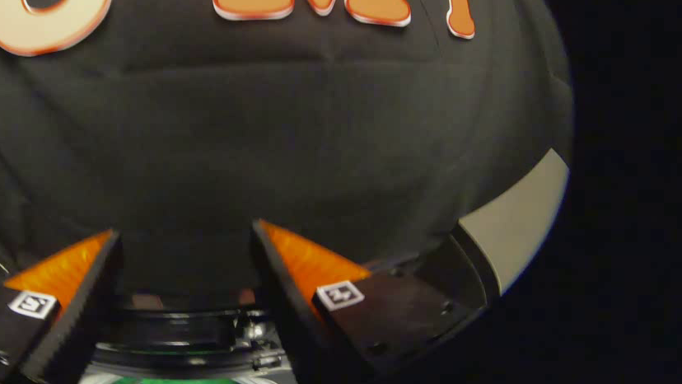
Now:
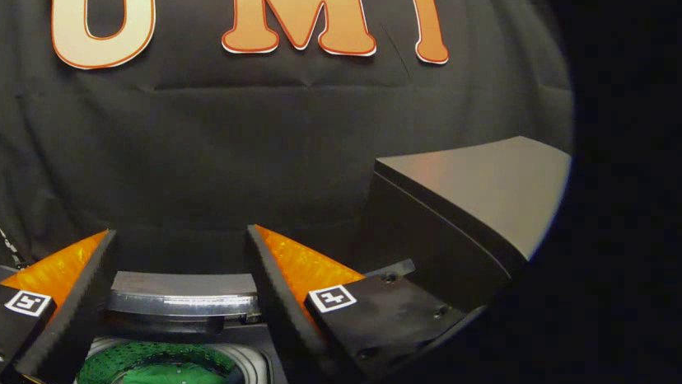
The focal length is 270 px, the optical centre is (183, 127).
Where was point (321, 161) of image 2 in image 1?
[341, 154]
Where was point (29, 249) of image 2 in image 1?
[14, 261]
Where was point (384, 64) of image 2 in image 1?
[416, 36]
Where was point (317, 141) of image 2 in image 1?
[338, 130]
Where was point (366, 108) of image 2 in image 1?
[395, 89]
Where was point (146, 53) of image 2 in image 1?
[105, 25]
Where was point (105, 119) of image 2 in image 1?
[65, 116]
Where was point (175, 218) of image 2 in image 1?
[169, 223]
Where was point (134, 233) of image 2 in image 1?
[124, 239]
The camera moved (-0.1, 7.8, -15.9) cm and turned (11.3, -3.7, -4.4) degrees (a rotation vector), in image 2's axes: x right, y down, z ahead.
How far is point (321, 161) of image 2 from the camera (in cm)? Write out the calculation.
Same point in image 1: (341, 154)
Lens distortion: too large to triangulate
Estimated depth ≈ 57.6 cm
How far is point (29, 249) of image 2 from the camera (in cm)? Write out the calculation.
Same point in image 1: (14, 261)
Lens distortion: too large to triangulate
Estimated depth ≈ 72.0 cm
